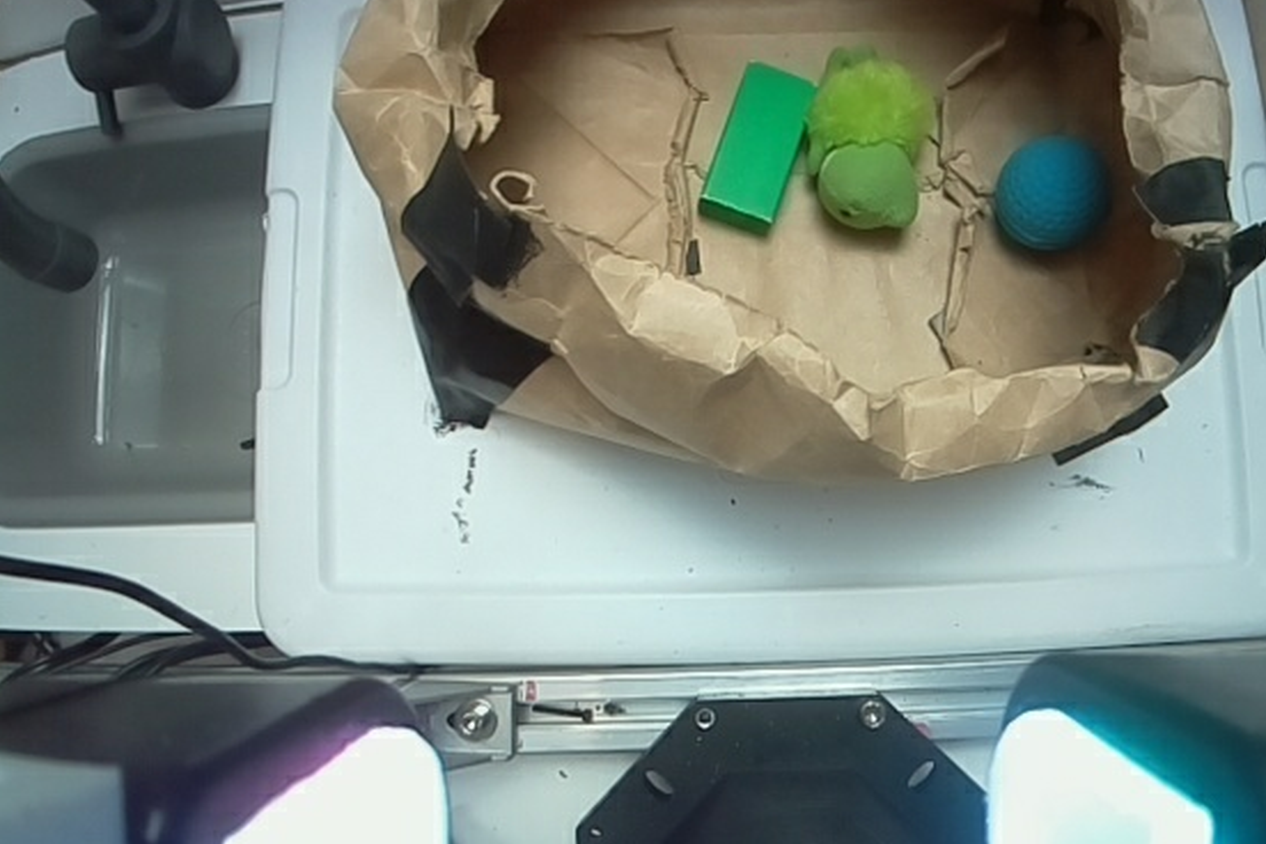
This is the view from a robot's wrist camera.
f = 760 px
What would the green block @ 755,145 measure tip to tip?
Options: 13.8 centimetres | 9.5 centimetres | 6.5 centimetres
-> 6.5 centimetres
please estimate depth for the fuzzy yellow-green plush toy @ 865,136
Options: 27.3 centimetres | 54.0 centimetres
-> 27.3 centimetres
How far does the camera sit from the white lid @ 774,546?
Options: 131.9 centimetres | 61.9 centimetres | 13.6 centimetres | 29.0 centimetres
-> 29.0 centimetres
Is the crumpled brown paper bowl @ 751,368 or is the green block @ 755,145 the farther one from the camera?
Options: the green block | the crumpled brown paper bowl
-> the green block
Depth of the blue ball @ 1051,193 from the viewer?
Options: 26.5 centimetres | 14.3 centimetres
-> 26.5 centimetres
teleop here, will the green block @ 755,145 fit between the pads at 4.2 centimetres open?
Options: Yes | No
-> Yes
